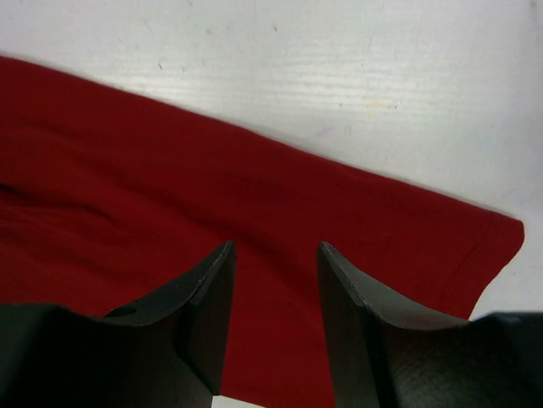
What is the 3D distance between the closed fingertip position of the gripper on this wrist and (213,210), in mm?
104

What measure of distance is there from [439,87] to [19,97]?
0.286 metres

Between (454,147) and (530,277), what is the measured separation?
114 mm

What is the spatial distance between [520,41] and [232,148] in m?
0.191

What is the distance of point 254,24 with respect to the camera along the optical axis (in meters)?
0.212

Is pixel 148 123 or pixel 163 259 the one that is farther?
pixel 163 259

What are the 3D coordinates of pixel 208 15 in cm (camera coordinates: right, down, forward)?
(-4.5, -12.5, 21.4)

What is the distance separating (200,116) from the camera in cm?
22.8

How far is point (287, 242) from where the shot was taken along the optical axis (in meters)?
0.247

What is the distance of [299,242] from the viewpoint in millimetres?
246

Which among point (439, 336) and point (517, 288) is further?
point (517, 288)

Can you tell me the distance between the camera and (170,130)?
0.226 m

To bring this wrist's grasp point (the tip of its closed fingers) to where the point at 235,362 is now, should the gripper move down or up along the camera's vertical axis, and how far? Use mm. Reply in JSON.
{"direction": "down", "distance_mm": 111}

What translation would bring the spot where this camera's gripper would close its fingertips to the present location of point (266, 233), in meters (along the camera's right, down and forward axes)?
(-0.007, 0.000, 0.097)

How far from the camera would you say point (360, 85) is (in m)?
0.216

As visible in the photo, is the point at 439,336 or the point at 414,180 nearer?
the point at 439,336

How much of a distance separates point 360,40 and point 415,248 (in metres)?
0.146

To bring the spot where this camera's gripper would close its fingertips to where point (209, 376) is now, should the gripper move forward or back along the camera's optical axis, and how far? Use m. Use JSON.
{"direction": "back", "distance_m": 0.055}

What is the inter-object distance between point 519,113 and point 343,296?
201 mm

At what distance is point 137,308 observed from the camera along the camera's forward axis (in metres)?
0.076

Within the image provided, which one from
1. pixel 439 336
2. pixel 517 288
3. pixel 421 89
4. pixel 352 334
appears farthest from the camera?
pixel 517 288

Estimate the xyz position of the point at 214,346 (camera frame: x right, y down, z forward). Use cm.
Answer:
(-1.9, 4.2, 10.1)

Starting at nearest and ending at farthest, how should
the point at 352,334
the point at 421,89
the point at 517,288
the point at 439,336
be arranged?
1. the point at 439,336
2. the point at 352,334
3. the point at 421,89
4. the point at 517,288

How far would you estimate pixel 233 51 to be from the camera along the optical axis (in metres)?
0.218

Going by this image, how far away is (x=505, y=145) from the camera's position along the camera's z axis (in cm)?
21.7

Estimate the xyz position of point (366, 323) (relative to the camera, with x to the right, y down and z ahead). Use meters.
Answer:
(0.018, 0.023, 0.068)

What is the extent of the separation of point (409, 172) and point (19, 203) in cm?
29.0
